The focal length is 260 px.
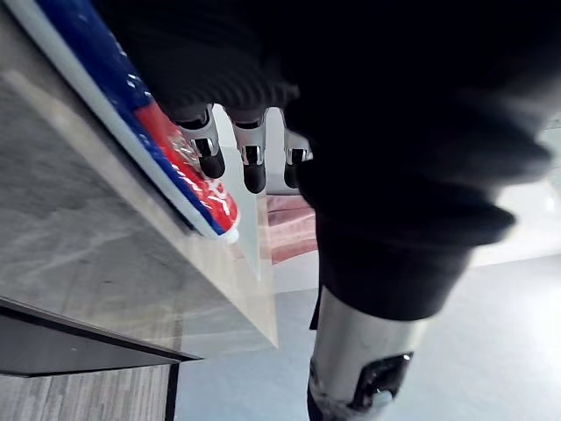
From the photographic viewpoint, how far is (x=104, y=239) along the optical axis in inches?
4.99

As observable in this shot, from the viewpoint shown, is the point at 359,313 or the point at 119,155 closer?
the point at 359,313

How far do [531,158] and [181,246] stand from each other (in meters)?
0.148

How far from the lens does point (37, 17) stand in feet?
0.209

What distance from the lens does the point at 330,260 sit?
7.4 centimetres

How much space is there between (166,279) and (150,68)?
14.3cm

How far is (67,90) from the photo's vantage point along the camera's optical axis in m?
0.080

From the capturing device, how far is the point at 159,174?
0.373 feet

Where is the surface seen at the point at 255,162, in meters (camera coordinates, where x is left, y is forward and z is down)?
(0.018, 0.148, -0.033)

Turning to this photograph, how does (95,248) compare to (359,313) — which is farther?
(95,248)

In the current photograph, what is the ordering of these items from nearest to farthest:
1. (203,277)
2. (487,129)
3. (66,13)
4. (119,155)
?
(487,129), (66,13), (119,155), (203,277)

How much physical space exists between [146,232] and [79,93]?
0.064 m

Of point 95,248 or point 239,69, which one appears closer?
point 239,69

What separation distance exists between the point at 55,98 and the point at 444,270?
11.9cm

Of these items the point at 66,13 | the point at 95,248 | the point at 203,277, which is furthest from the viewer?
the point at 203,277

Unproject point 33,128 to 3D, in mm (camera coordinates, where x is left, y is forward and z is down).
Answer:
(73, 75, -27)

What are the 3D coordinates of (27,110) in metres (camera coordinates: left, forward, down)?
(0.072, 0.071, -0.031)

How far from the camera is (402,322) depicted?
71 mm

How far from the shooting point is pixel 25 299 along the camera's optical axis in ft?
0.579

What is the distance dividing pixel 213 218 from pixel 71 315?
0.558 ft

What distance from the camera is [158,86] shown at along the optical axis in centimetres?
7.1

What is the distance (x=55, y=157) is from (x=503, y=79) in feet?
0.387

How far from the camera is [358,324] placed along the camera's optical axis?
0.075 m
